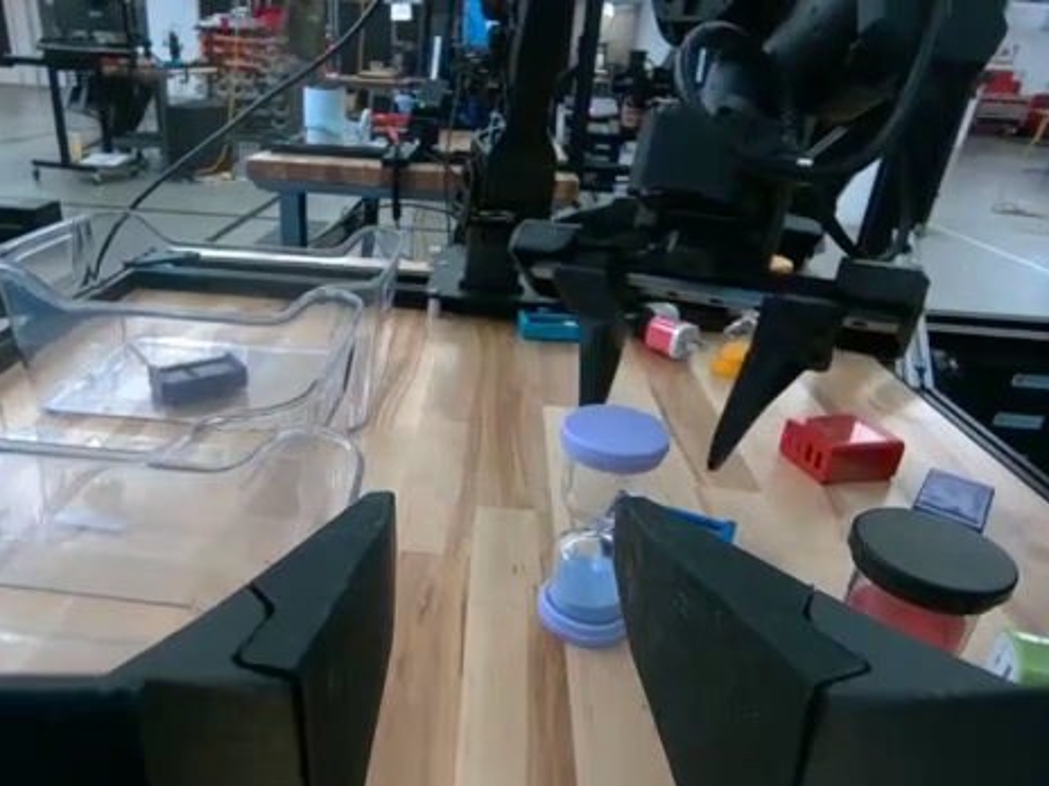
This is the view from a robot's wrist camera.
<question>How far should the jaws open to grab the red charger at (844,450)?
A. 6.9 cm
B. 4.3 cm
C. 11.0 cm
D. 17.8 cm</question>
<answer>B</answer>
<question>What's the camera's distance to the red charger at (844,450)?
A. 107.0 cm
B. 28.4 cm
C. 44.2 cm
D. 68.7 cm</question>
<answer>C</answer>
